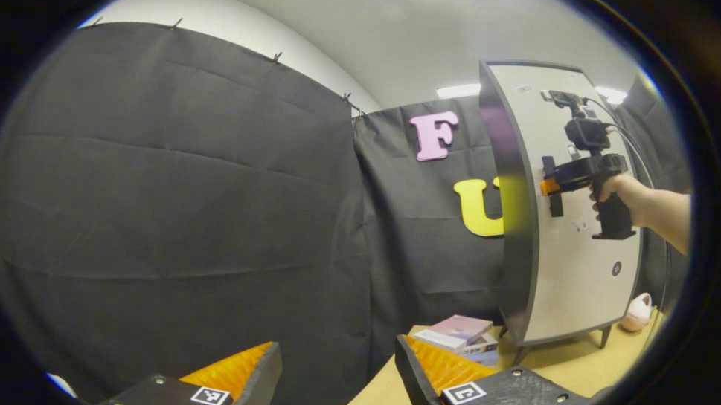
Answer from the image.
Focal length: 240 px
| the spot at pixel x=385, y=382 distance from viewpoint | 0.452 m |
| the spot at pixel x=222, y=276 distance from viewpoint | 0.545 m |
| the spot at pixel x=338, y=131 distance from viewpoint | 1.253 m |
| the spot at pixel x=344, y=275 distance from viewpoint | 1.023 m |
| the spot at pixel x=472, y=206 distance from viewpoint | 1.049 m |
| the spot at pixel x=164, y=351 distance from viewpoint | 0.317 m |
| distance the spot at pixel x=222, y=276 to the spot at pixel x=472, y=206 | 1.064 m |
